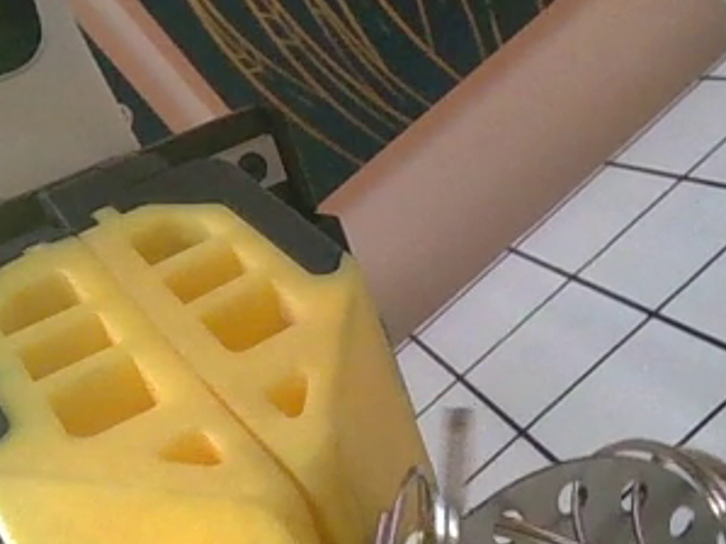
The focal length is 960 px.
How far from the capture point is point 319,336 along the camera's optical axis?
4.21 inches

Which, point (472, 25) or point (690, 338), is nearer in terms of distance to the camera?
point (690, 338)

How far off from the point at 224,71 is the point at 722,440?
0.451 metres

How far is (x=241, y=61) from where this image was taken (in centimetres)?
72.0

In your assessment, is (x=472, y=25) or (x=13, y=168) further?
(x=472, y=25)

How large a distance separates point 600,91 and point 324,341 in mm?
731

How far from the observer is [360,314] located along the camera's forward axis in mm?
113

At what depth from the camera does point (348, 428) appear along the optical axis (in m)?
0.099

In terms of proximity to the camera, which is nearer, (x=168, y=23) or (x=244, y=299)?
(x=244, y=299)

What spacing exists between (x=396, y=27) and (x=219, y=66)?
0.457 feet

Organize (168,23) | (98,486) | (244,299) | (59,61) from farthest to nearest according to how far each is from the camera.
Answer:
1. (168,23)
2. (59,61)
3. (244,299)
4. (98,486)

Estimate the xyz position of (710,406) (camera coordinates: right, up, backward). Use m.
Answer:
(0.165, -0.064, -0.454)

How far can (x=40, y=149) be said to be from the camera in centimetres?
15.4

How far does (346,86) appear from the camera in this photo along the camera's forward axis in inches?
29.24

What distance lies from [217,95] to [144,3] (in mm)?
82

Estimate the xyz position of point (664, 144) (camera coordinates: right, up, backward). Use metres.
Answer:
(0.219, 0.092, -0.703)

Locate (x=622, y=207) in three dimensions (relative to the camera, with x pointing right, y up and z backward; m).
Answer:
(0.180, 0.044, -0.668)

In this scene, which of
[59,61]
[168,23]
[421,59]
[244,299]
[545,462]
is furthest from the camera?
[421,59]

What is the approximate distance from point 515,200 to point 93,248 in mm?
684

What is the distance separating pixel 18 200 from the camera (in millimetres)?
150

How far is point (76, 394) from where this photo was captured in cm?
10.6

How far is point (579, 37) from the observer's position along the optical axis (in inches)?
30.73

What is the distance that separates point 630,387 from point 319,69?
0.359m
